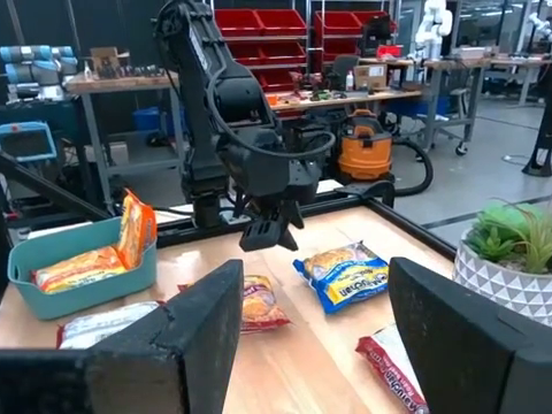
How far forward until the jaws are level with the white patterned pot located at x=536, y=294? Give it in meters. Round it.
around 0.25 m
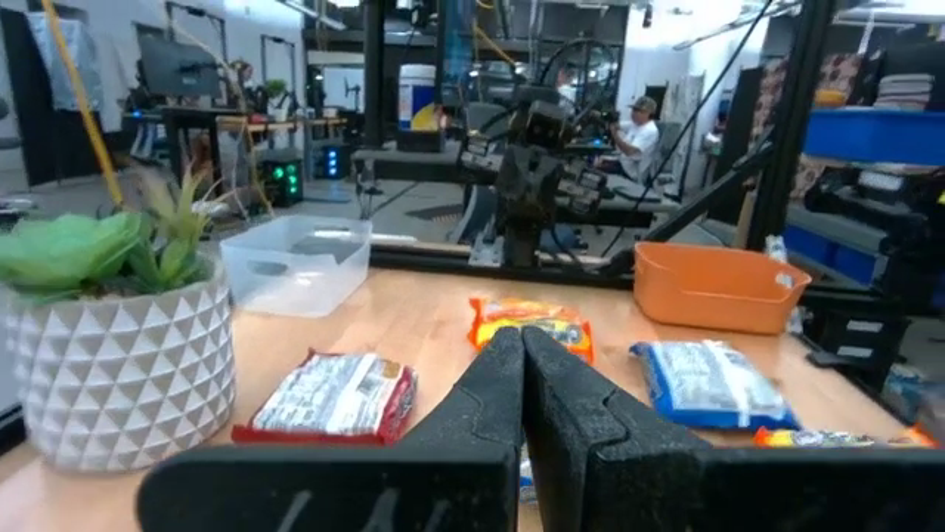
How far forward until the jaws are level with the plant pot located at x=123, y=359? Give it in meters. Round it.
around 0.16 m
